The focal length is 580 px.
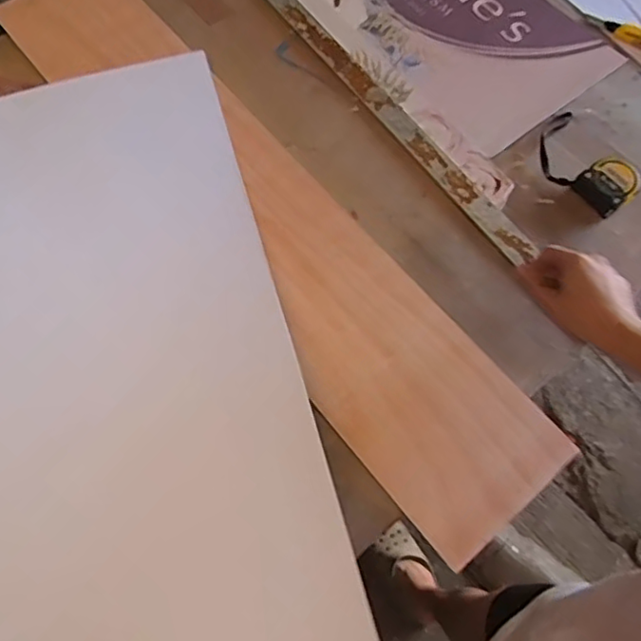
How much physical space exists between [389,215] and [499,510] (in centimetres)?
39.0

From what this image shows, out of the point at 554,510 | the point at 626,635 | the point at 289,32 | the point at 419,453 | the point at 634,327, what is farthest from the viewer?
the point at 554,510

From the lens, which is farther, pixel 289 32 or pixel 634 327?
pixel 289 32

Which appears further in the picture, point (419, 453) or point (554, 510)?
point (554, 510)

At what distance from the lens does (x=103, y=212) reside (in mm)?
814

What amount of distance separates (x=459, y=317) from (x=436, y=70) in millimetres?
384

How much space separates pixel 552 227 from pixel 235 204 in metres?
0.435

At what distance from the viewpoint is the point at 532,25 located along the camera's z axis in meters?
0.918

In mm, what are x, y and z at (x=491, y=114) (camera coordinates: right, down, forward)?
(247, -299, 848)

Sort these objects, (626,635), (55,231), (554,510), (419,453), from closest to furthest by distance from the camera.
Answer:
(626,635), (419,453), (55,231), (554,510)

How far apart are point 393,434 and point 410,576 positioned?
0.737 meters

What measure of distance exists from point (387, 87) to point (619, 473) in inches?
44.19

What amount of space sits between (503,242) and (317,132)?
30.4 cm

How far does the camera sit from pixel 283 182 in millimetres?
780

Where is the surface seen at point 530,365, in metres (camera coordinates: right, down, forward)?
(0.256, 0.054, 0.733)

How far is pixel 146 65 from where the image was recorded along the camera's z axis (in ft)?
2.709

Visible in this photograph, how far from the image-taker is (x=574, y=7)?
0.943 meters

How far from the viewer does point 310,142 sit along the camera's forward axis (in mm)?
829

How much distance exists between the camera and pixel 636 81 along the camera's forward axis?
35.33 inches

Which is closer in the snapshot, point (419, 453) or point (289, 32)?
point (419, 453)

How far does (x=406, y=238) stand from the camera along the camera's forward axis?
0.779 m

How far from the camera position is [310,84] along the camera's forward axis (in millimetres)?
862

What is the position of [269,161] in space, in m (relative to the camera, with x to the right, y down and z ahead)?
(-0.071, -0.219, 0.792)
